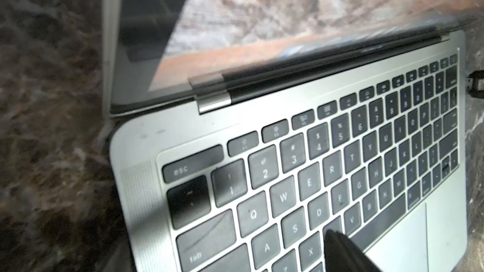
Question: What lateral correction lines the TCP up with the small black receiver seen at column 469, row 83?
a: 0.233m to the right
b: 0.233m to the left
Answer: a: 0.233m to the right

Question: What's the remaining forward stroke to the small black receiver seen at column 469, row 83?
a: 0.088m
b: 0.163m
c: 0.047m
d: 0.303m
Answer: b: 0.163m

